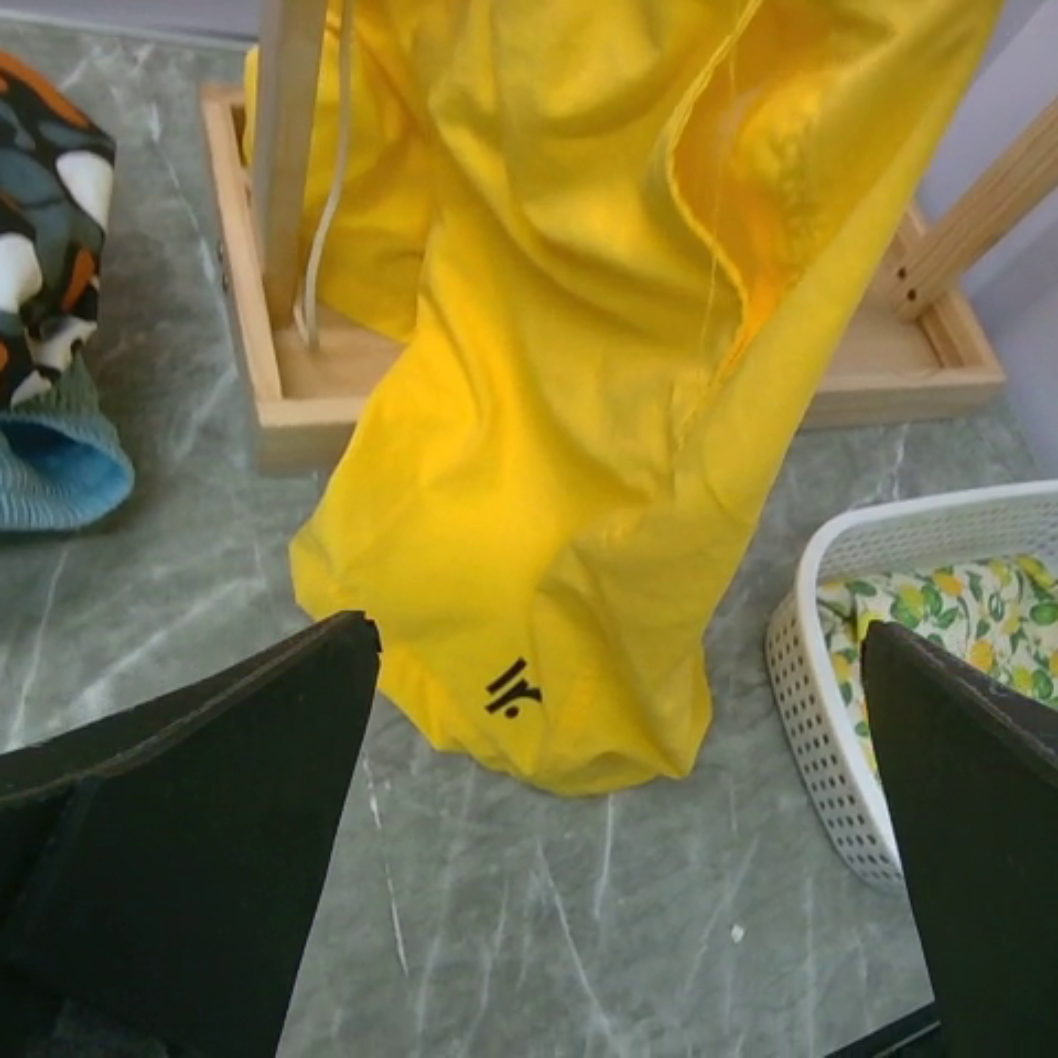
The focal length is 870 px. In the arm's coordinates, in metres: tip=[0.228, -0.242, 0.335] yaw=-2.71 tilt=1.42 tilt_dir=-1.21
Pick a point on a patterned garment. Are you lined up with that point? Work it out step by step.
Patterned garment: pixel (31, 164)
Where the gripper would land if lowered vertically: (344, 878)
Gap right in the picture ~ -0.185 m
Gap up in the picture ~ 0.232 m
Picture right, in the arm's axes = (cos(yaw), sin(yaw)) = (cos(-2.71), sin(-2.71)) = (-0.908, -0.418)
Picture up, in the arm's axes = (-sin(yaw), cos(yaw)) = (0.418, -0.908)
Move = gap right * picture right + gap up * picture up = -0.185 * (-0.908, -0.418) + 0.232 * (0.418, -0.908) = (0.265, -0.133) m
Goal = tip + move = (0.228, -0.242) + (0.265, -0.133) = (0.493, -0.375) m
Distance to move = sqrt(0.265**2 + (-0.133)**2) = 0.297 m
Lined up (within 0.02 m)? 0.297 >= 0.02, so no
